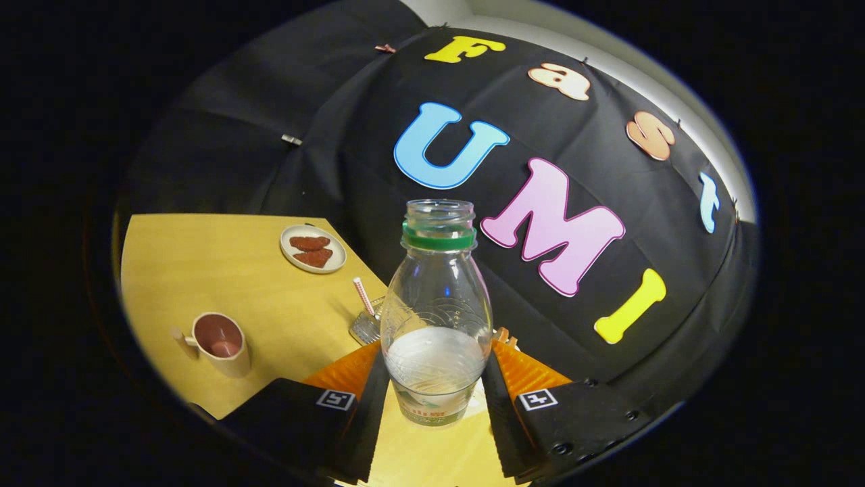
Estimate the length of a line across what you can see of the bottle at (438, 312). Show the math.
Real size ≈ 5.3 cm
Edge pixels: (380, 312), (490, 312)
Size in pixels = 490 − 380 = 110 px
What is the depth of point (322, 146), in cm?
79.7
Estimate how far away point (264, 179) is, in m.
0.757
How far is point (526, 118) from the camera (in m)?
0.518
